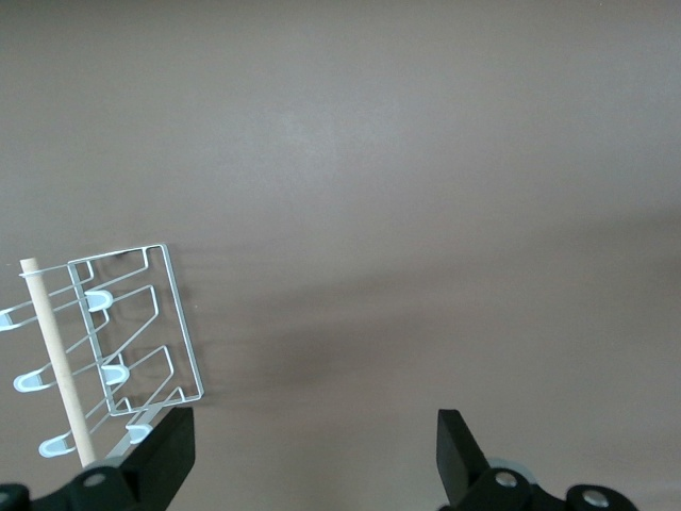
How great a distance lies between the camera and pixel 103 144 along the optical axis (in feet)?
1.785

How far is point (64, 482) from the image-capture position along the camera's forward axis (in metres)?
0.610

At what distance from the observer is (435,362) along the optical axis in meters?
0.606

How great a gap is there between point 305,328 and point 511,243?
31.7 centimetres

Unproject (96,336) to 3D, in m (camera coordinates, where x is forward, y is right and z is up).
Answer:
(0.580, -0.351, -0.109)

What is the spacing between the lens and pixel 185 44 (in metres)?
0.530

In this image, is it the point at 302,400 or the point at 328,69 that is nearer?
the point at 328,69

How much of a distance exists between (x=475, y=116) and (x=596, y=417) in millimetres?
491

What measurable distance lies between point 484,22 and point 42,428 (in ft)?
2.761

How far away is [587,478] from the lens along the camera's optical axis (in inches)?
25.33

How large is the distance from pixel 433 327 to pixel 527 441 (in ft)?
0.783

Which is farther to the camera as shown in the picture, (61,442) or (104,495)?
(61,442)

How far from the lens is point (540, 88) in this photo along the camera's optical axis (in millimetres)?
556

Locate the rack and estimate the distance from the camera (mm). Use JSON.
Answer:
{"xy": [180, 320], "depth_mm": 582}

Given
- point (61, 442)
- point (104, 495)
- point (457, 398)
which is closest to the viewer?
point (104, 495)

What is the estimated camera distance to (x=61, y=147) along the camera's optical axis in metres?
0.543

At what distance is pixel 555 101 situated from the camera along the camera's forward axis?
55.9cm

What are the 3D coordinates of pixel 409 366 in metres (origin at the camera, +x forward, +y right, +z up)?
(0.605, 0.096, -0.157)
